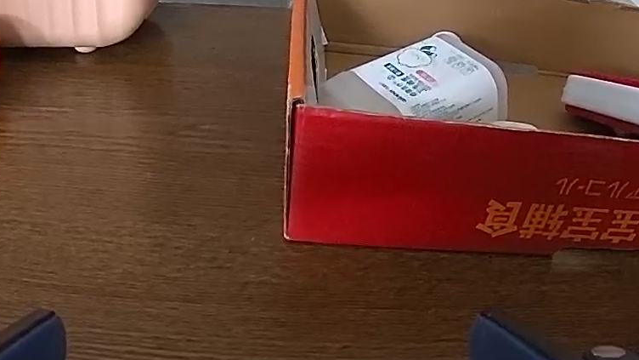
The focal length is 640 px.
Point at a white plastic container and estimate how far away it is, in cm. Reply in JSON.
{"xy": [435, 77], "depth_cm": 31.3}
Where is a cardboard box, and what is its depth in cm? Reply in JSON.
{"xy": [379, 180], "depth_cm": 26.3}
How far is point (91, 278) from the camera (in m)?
0.26
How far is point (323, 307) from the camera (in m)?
0.26
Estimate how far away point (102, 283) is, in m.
0.26
